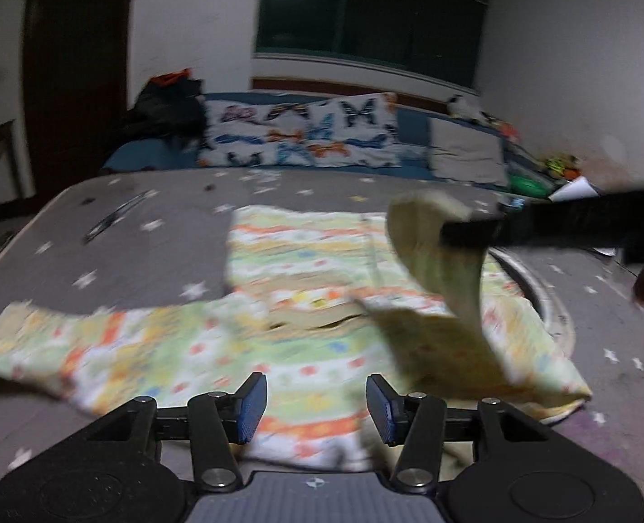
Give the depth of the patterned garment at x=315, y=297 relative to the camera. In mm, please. 291 millimetres
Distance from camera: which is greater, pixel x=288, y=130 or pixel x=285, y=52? pixel x=285, y=52
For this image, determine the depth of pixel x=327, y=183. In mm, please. 573 millimetres
